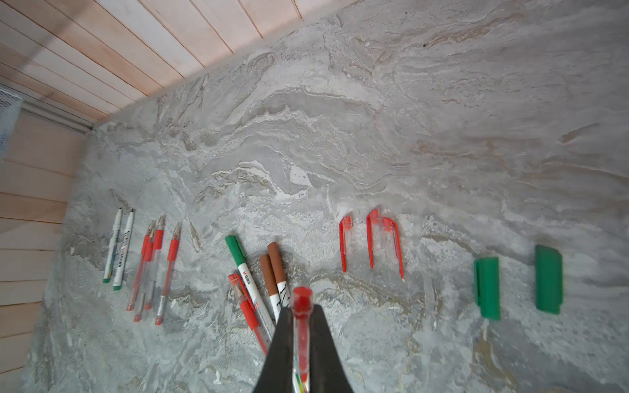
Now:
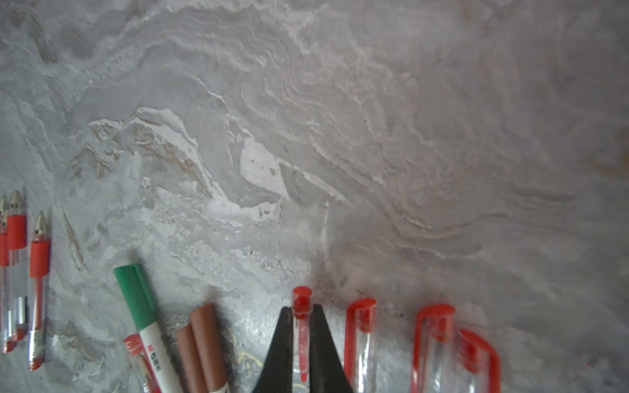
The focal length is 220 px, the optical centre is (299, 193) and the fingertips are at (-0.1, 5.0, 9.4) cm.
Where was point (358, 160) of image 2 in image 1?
[338, 165]
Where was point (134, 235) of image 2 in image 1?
[234, 222]
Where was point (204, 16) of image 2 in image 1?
[272, 123]
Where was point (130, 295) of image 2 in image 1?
[233, 249]
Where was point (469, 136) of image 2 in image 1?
[374, 150]
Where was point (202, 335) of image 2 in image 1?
[273, 257]
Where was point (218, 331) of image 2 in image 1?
[280, 258]
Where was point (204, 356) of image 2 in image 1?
[274, 266]
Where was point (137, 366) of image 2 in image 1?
[234, 289]
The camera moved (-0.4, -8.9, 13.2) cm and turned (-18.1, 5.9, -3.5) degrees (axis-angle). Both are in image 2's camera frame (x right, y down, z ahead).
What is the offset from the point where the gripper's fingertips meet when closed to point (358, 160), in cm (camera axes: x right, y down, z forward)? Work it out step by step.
In image 1: (338, 165)
Lens distortion: small
With the camera's turn undone = (338, 165) rotated by (18.1, -5.9, 3.5) degrees = (321, 92)
Shift in y = 92 - 160 = -68 px
Pixels from centre = 92 - 193 = -101 px
Depth = (focal length * move down - pixels from centre * move ahead) / shift = (220 * (-8.9) - (-101) * 13.2) / (-68) = (-1958 - (-1333.2)) / (-68) = -624.8 / (-68) = 9.2 cm
Right of the camera = (x - centre x) * depth / focal length = (358 - 299) * 9.2 / 220 = 2.5 cm
Down from the camera = (y - centre y) * depth / focal length = (160 - 193) * 9.2 / 220 = -1.4 cm
Offset = (right, down, depth) - fingertips = (2.5, -1.4, 9.2) - (-0.1, 5.0, 9.4) = (2.6, -6.4, -0.2) cm
Is that point where the fingertips would close? no
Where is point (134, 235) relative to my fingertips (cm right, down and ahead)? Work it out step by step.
In image 1: (234, 222)
Lens distortion: small
With the camera's turn undone = (234, 222) rotated by (18.1, -5.9, 3.5) degrees = (208, 147)
Shift in y = 147 - 235 = -88 px
Pixels from centre = 147 - 193 = -46 px
Depth = (focal length * move down - pixels from centre * move ahead) / shift = (220 * (-8.9) - (-46) * 13.2) / (-88) = (-1958 - (-607.2)) / (-88) = -1350.8 / (-88) = 15.3 cm
Right of the camera = (x - centre x) * depth / focal length = (134 - 299) * 15.3 / 220 = -11.5 cm
Down from the camera = (y - centre y) * depth / focal length = (235 - 193) * 15.3 / 220 = 2.9 cm
Offset = (right, down, depth) - fingertips = (-11.5, 2.9, 15.3) - (-0.1, 5.0, 9.4) = (-11.4, -2.1, 5.9) cm
Is that point where the fingertips would close? no
